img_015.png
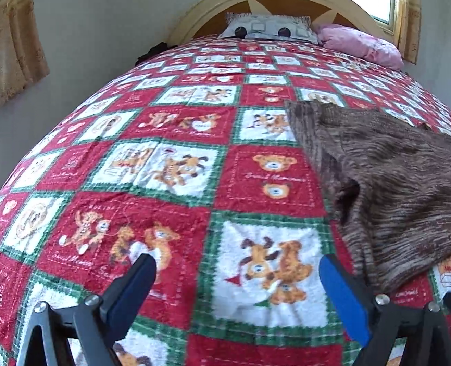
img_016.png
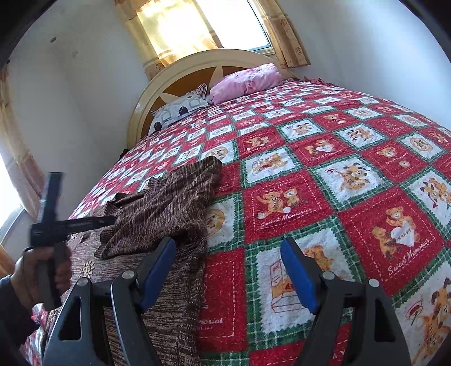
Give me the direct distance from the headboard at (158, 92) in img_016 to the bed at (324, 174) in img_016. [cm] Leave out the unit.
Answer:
175.3
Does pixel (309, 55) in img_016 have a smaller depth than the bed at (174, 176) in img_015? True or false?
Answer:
false
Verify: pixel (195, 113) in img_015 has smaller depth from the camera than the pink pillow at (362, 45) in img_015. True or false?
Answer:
true
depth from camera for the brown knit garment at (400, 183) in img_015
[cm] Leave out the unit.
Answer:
15.0
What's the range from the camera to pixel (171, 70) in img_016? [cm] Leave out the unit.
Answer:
127.8
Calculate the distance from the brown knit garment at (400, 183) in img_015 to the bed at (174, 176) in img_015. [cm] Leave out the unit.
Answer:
22.1
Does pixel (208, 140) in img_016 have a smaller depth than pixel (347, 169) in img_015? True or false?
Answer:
false
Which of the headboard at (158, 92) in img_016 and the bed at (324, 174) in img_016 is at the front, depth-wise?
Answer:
bed
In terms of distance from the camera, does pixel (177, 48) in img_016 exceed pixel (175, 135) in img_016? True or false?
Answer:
true
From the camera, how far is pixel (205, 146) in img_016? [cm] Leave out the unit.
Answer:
44.7
